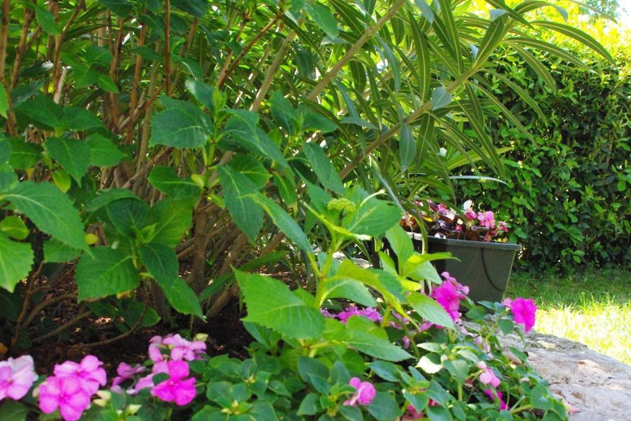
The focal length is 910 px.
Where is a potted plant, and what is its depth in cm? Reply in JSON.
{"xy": [467, 246], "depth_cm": 247.1}
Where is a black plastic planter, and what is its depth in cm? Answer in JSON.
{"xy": [474, 264], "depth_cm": 250.7}
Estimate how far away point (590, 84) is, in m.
3.634
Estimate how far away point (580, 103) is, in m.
3.642
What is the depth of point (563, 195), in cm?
373.9
